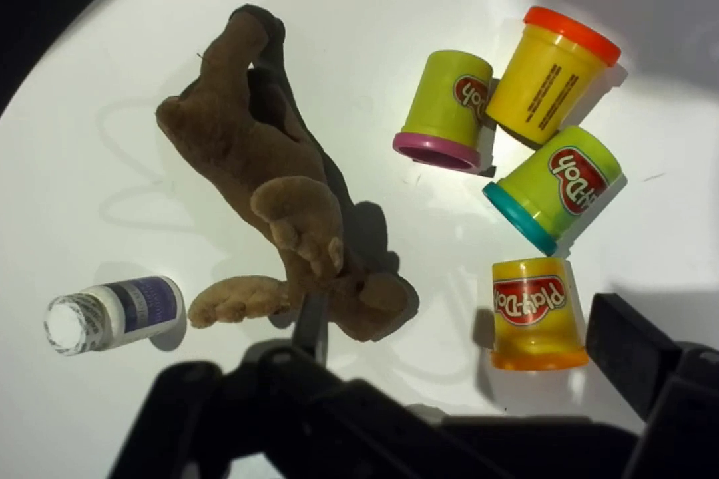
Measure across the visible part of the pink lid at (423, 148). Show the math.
True span ~ 4.8 cm
Opposite edges: (393, 141), (479, 161)
Span in the image = sqrt((479 - 393)**2 + (161 - 141)**2) = 88 px
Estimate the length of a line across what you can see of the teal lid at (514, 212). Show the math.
True span ~ 4.8 cm
Opposite edges: (487, 185), (554, 252)
Span in the image = sqrt((554 - 487)**2 + (252 - 185)**2) = 95 px
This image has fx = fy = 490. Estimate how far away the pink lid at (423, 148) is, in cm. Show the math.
Distance from the camera = focal length * true span / span in the image = 490 * 4.8 / 88 = 26.7 cm
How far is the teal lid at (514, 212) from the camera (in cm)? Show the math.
Distance from the camera = focal length * true span / span in the image = 490 * 4.8 / 95 = 24.8 cm
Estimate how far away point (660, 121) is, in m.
0.257
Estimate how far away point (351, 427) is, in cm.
8.5
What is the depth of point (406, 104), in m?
0.309
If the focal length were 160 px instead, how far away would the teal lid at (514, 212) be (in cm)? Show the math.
Distance from the camera = focal length * true span / span in the image = 160 * 4.8 / 95 = 8.1 cm
